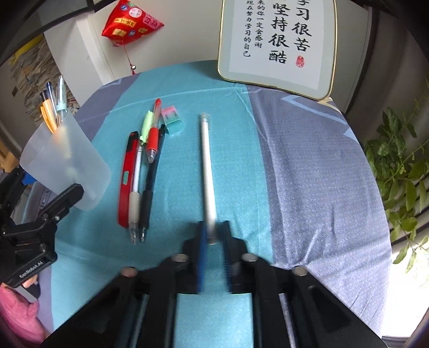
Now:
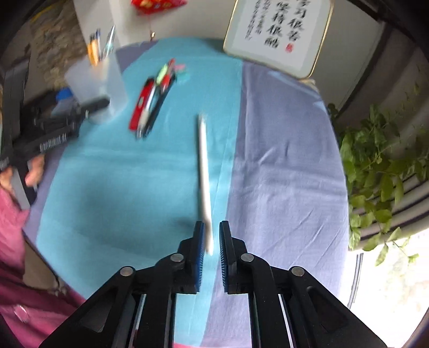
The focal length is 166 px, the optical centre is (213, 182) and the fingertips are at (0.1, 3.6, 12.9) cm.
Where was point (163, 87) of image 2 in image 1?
[151, 149]
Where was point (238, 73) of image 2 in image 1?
[247, 109]
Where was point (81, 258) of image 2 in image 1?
out of view
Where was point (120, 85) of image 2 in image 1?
[93, 157]
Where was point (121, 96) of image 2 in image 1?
[99, 173]
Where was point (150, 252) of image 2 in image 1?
out of view
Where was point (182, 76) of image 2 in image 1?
[174, 126]
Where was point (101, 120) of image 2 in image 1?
[83, 207]
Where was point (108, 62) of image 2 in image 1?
[67, 130]
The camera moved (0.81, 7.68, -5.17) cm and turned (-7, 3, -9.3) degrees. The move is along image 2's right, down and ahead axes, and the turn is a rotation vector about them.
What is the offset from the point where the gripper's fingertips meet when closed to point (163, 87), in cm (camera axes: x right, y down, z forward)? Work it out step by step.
In image 1: (151, 149)
Lens distortion: too large to triangulate
Depth by eye ≈ 19.7 cm
Right of the camera ≈ -7.0 cm
Down from the camera ≈ -13.4 cm
From the fingertips = (right, down, depth) - fingertips = (-7.0, -13.4, 19.7) - (0.1, 3.6, 12.9) = (-7.1, -17.0, 6.8) cm
Between the fingers? no
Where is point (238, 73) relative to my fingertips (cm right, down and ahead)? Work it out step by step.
In image 1: (247, 109)
Lens distortion: too large to triangulate
Depth by eye ≈ 24.1 cm
Right of the camera ≈ 4.4 cm
Down from the camera ≈ -19.1 cm
From the fingertips = (right, down, depth) - fingertips = (4.4, -19.1, 24.1) - (0.1, 3.6, 12.9) = (4.3, -22.7, 11.2) cm
Between the fingers? no
